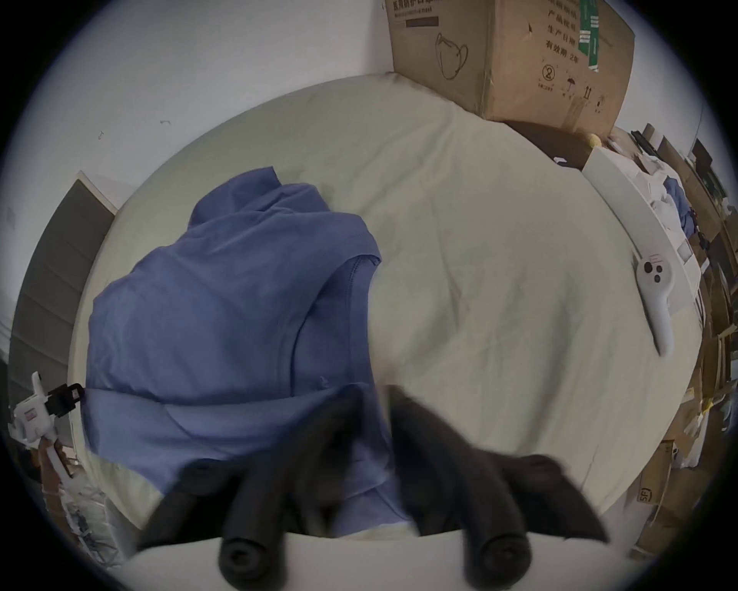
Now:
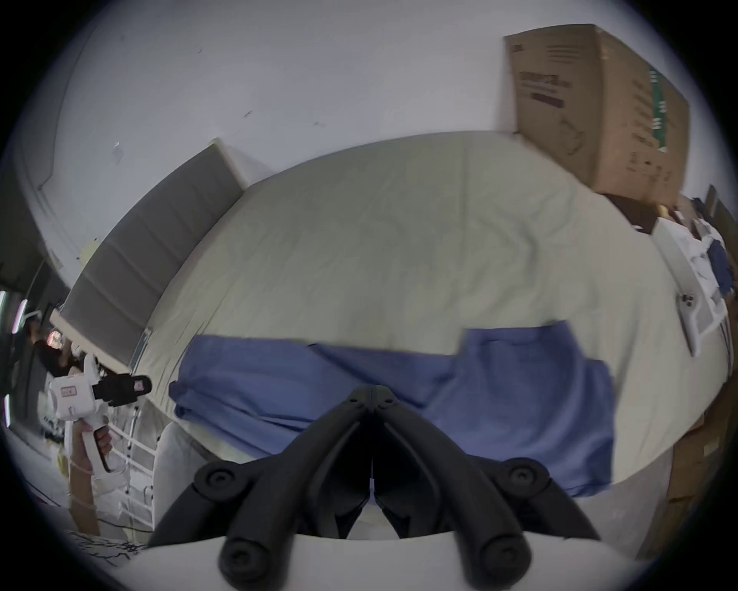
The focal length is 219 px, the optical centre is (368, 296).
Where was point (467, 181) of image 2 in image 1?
[279, 147]
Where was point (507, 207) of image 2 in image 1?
[314, 172]
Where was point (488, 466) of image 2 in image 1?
on the gripper
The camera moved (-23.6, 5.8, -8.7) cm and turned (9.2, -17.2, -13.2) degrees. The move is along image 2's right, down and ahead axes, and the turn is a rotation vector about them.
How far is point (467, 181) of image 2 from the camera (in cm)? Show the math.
In image 1: (279, 147)
Lens distortion: too large to triangulate
Estimated depth ≈ 44.9 cm
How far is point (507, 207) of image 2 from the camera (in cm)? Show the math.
In image 1: (314, 172)
Lens distortion: too large to triangulate
Estimated depth ≈ 35.7 cm
